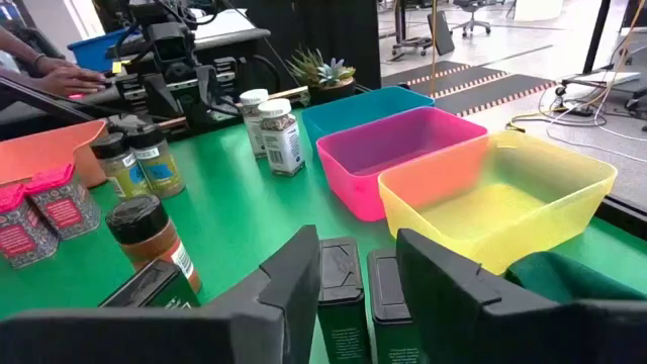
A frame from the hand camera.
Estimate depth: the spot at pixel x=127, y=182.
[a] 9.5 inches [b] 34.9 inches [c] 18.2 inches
c
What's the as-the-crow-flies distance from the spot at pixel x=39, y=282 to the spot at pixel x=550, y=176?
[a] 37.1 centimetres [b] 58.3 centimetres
b
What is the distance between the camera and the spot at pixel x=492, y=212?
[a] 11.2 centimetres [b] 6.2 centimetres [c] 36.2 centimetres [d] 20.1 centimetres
c
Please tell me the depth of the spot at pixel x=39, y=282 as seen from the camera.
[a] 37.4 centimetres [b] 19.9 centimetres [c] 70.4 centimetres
a
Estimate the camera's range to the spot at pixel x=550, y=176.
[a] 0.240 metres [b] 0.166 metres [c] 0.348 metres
c
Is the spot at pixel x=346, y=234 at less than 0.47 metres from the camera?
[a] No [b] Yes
b
